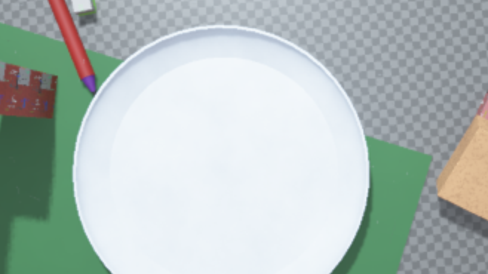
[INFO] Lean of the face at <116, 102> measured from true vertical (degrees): 53
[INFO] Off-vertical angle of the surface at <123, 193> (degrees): 90
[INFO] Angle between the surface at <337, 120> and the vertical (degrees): 54
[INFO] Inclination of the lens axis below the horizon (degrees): 86
